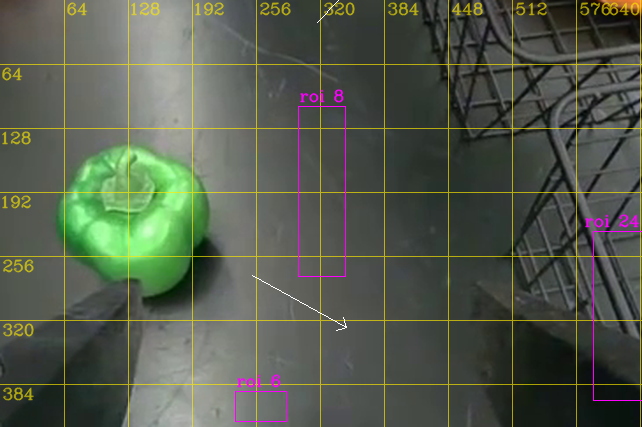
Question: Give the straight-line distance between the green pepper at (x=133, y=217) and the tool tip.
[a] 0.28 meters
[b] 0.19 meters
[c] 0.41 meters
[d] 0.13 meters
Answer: [b] 0.19 meters

